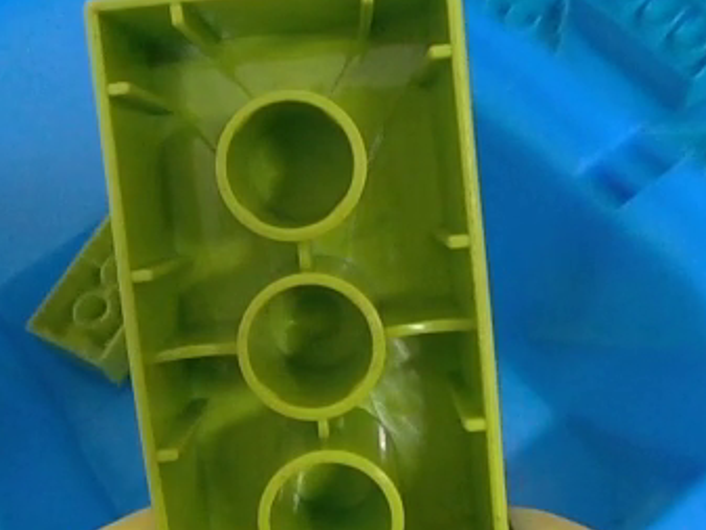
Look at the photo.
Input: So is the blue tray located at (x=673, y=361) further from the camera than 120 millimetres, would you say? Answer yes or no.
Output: yes
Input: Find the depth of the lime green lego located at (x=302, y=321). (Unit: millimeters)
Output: approximately 84 millimetres
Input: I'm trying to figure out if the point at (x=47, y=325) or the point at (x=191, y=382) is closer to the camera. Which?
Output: the point at (x=191, y=382)
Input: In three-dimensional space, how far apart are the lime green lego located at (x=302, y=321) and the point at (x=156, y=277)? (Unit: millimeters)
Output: approximately 16 millimetres
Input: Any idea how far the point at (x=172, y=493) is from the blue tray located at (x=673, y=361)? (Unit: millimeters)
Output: approximately 137 millimetres
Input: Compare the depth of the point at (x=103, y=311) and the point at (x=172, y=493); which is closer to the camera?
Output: the point at (x=172, y=493)
